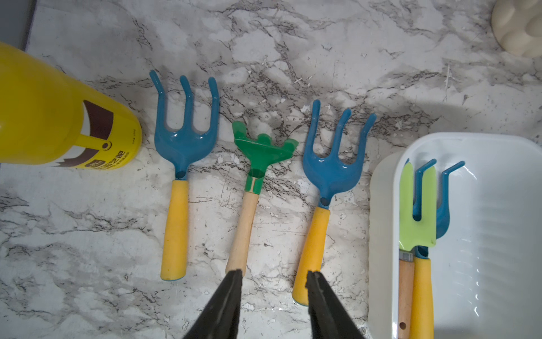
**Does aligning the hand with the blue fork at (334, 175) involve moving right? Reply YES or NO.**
YES

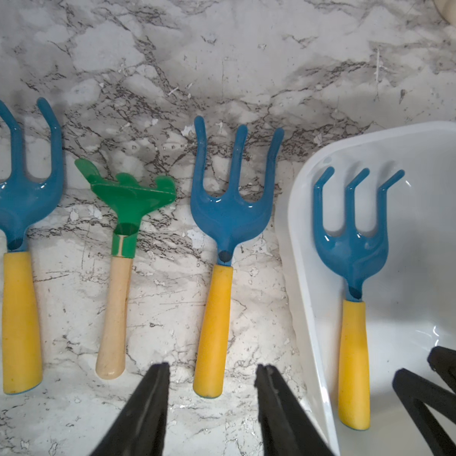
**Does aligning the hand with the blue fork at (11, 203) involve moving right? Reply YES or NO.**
NO

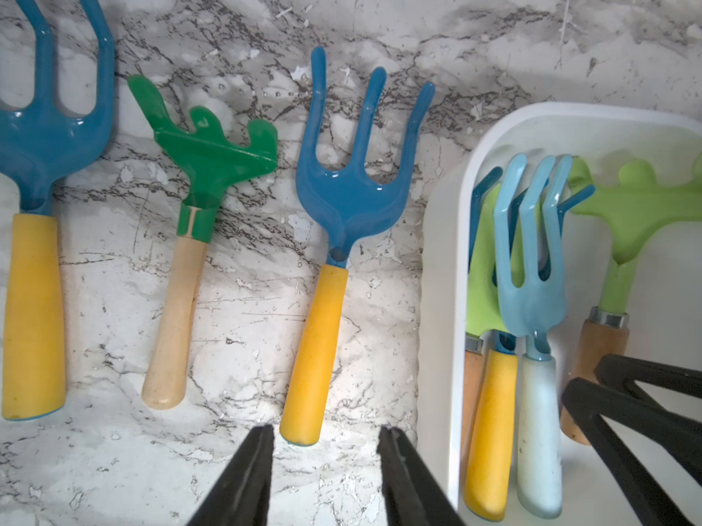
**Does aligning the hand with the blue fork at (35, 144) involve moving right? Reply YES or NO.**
NO

